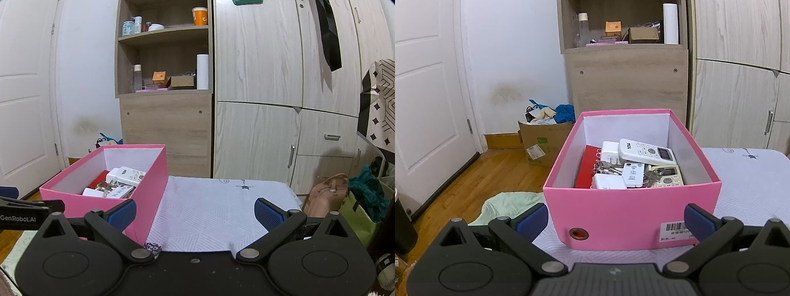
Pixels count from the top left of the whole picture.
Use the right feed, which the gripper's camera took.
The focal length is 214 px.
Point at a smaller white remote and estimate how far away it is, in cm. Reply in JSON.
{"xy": [633, 174], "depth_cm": 37.7}
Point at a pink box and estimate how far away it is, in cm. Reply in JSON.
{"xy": [631, 216], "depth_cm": 23.8}
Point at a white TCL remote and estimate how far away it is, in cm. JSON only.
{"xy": [647, 152], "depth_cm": 42.4}
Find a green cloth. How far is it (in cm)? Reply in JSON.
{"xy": [508, 205], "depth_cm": 79.6}
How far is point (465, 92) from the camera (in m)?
1.145
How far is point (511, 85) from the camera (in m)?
1.199
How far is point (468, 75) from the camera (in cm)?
113.3
